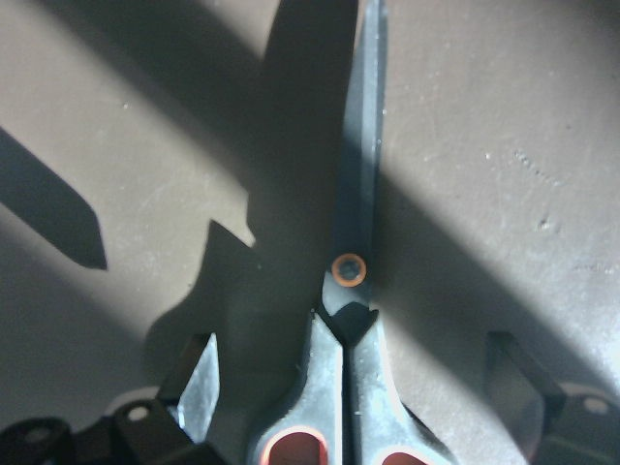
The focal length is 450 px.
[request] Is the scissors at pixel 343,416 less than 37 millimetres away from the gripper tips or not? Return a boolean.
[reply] True
